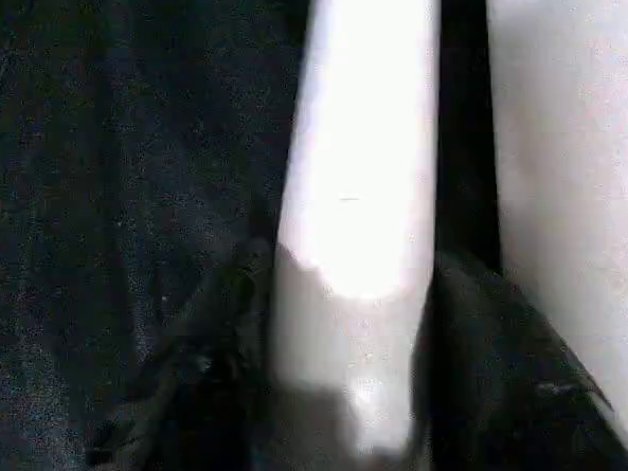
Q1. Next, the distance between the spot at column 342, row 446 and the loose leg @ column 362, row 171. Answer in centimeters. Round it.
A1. The actual distance between the spot at column 342, row 446 and the loose leg @ column 362, row 171 is close to 6 centimeters.

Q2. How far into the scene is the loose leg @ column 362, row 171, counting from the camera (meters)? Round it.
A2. The loose leg @ column 362, row 171 is at a depth of 0.10 meters.

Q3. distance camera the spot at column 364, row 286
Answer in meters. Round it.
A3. The spot at column 364, row 286 appears at a camera distance of 0.09 meters.

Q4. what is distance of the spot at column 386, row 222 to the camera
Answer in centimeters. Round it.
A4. The spot at column 386, row 222 sits 10 centimeters from the camera.

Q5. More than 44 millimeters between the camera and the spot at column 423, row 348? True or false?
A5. true

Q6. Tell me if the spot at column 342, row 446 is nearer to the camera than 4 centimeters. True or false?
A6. false

